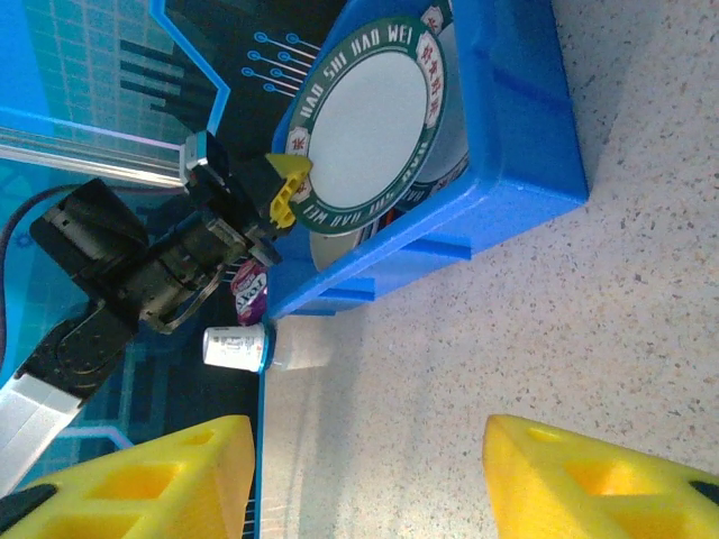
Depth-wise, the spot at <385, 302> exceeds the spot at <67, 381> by 115 mm.
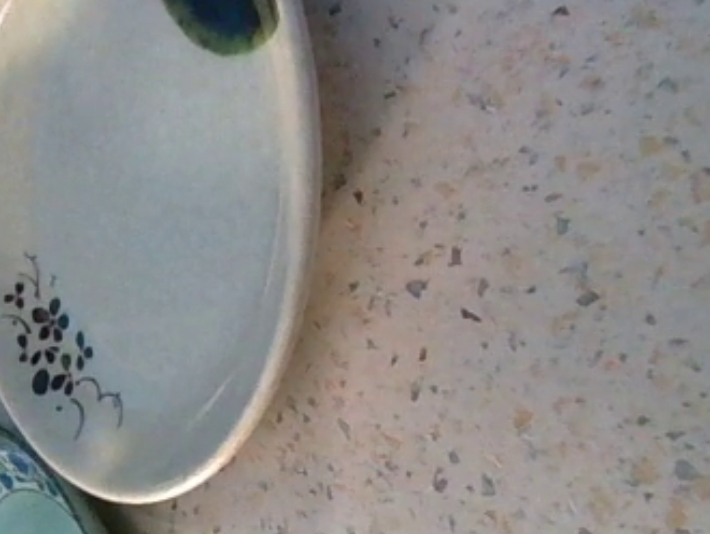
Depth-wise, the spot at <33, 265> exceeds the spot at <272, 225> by 63 mm.
